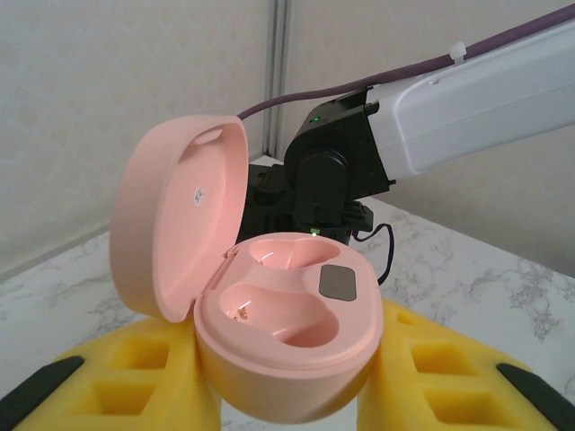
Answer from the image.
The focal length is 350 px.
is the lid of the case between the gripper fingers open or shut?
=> it's open
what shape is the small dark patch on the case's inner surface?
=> a rounded square
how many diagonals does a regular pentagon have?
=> a regular pentagon has five diagonals.
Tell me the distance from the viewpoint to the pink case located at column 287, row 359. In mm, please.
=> 63
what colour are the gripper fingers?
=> the gripper fingers are yellow with black parts on the outside.
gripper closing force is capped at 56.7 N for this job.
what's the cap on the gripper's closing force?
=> the closing force is capped at 56.7 N.
